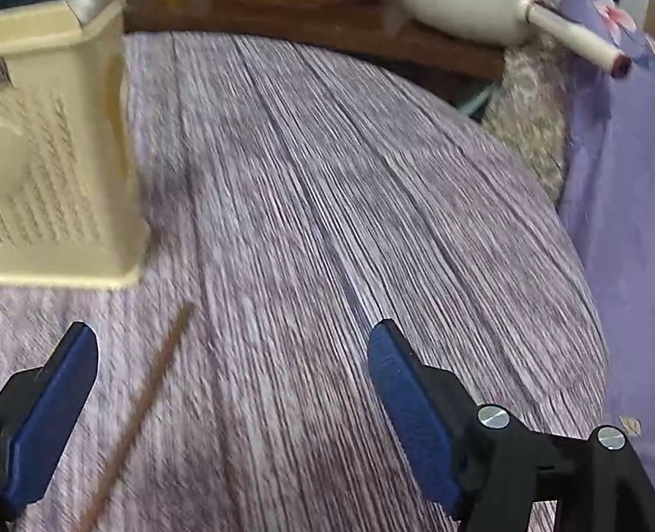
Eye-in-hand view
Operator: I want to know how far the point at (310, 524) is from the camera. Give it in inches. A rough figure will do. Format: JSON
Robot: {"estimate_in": 7}
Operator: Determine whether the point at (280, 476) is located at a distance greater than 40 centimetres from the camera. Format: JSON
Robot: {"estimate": false}
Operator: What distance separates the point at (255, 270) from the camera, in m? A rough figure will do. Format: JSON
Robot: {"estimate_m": 0.27}
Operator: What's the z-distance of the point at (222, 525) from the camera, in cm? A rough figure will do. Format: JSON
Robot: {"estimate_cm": 17}
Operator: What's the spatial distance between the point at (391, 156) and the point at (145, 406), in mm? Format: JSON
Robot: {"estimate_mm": 277}
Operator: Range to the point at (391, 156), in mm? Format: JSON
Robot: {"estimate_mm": 374}
